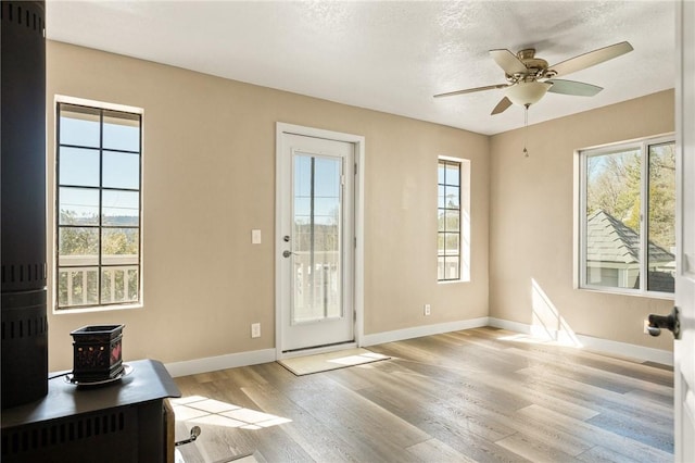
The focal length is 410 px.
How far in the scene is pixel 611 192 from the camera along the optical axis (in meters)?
4.38

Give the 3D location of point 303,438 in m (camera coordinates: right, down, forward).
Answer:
(-0.26, 1.22, 2.41)

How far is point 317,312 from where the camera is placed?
4215 mm

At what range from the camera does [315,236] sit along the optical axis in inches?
165

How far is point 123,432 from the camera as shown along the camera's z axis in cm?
127

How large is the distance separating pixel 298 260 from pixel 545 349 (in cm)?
281

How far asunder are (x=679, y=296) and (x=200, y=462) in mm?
2223

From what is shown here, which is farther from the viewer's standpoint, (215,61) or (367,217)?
(367,217)

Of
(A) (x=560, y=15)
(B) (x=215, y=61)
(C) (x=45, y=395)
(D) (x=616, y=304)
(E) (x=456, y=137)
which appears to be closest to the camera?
(C) (x=45, y=395)

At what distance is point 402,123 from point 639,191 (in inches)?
100

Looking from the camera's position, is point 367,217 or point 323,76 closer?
point 323,76

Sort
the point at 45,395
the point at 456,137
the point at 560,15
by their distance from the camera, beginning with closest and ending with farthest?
the point at 45,395
the point at 560,15
the point at 456,137

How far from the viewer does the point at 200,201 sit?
11.4 ft

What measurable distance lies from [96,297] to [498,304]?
15.2ft

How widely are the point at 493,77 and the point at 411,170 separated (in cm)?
154

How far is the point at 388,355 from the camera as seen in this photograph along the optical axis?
4094 millimetres

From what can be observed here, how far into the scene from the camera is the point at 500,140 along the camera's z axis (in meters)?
5.48

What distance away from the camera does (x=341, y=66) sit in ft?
10.9

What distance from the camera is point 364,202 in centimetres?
446

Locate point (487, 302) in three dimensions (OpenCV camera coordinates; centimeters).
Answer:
(191, 98, 560)

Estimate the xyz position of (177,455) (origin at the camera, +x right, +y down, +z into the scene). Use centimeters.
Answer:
(-81, 108, 196)

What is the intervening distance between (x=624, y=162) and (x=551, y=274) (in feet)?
4.71
